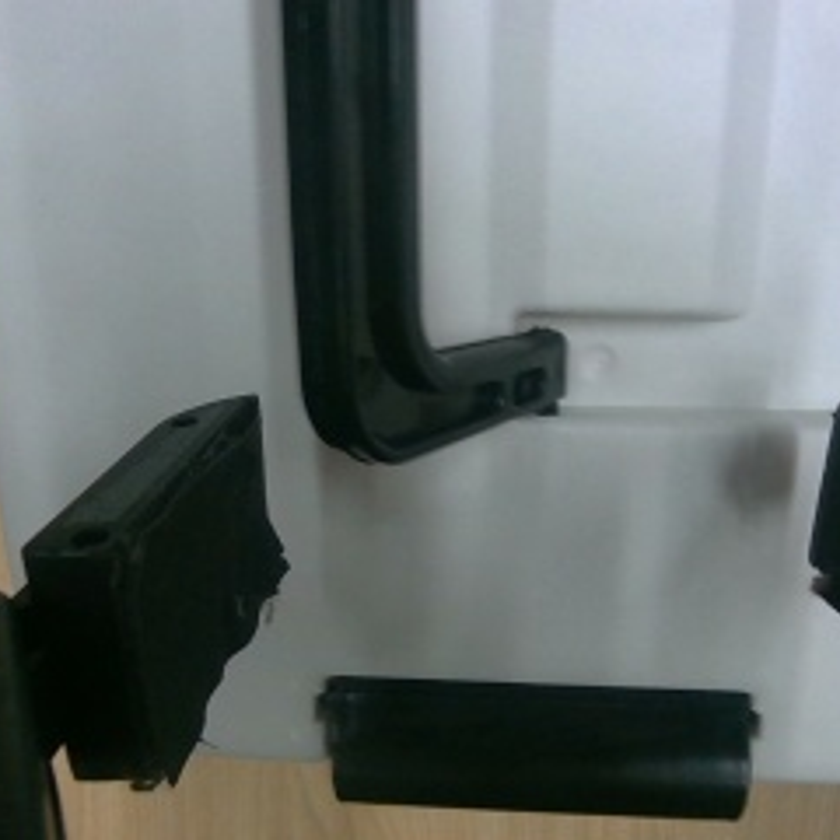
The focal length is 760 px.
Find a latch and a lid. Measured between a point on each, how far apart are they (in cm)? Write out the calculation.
Latch: at (537, 743), depth ~ 12.1 cm
Lid: at (642, 526), depth ~ 12.0 cm
Gap across the image ~ 3.9 cm
Depth gap = 12.1 - 12.0 = 0.1 cm
Distance = sqrt(gap across the image**2 + depth gap**2) = sqrt(3.9**2 + 0.1**2) = 3.9 cm
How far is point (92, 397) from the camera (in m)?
0.107
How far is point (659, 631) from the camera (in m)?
0.124
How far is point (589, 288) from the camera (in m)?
0.112
